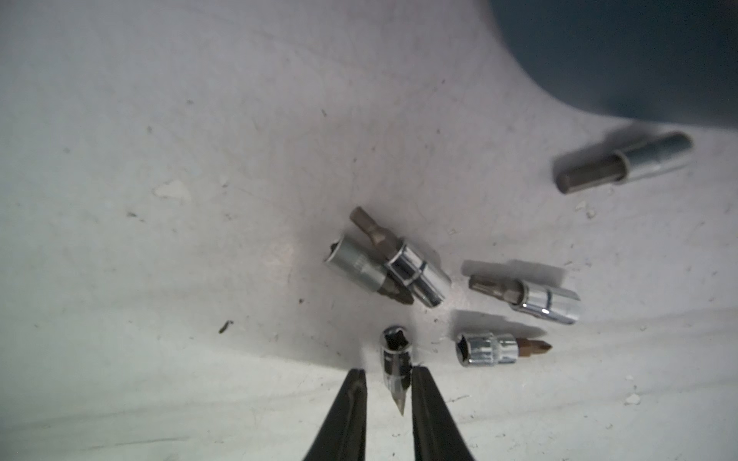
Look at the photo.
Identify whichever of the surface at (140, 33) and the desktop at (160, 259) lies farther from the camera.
the desktop at (160, 259)
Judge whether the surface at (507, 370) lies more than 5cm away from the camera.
yes
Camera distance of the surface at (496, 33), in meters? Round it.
0.06m
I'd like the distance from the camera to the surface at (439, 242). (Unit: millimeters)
84mm
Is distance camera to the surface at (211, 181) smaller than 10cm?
yes
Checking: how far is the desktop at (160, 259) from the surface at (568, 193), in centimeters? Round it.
13cm
